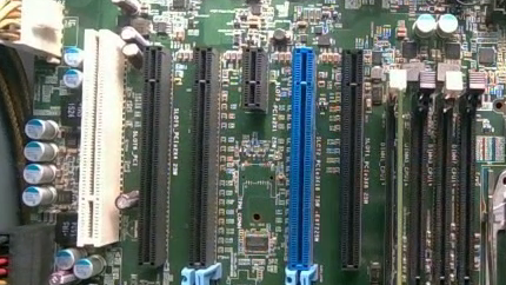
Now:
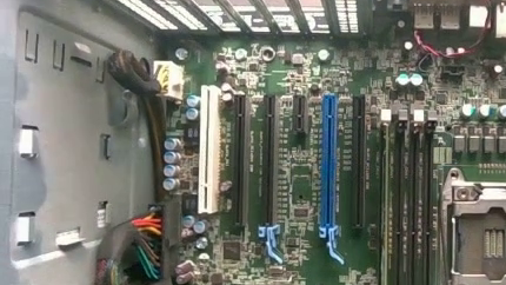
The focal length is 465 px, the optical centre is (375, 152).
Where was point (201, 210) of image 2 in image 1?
[83, 240]
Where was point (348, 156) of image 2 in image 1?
[335, 149]
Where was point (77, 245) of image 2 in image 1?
out of view
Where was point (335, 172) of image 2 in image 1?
[314, 176]
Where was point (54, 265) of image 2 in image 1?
out of view
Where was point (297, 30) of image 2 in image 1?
out of view
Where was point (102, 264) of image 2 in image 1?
out of view
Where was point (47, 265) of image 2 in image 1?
out of view
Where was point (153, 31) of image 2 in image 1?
out of view
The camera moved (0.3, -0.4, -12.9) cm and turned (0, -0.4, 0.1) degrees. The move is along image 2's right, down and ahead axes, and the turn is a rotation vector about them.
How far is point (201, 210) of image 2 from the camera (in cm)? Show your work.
Same point in image 1: (83, 240)
Lens distortion: small
Corrected for the turn = (83, 240) rotated by (0, 0.4, -0.1) degrees = (88, 240)
Parallax in x = 88 − 201 = -113 px
Pixels from centre = 88 − 375 = -287 px
Depth = (focal length × move right − pixels from centre × move ahead) ÷ parallax = (465 × 0.3 − (-287) × (-12.9)) ÷ (-113) = (139.5 − 3702.3) ÷ (-113) = -3562.8 ÷ (-113) = 31.5 cm
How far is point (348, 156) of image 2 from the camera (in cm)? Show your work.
Same point in image 1: (335, 149)
Lens distortion: small
Corrected for the turn = (335, 149) rotated by (0, 0.4, -0.1) degrees = (338, 149)
Parallax in x = 338 − 348 = -10 px
Pixels from centre = 338 − 375 = -37 px
Depth = (focal length × move right − pixels from centre × move ahead) ÷ parallax = (465 × 0.3 − (-37) × (-12.9)) ÷ (-10) = (139.5 − 477.3) ÷ (-10) = -337.8 ÷ (-10) = 33.8 cm
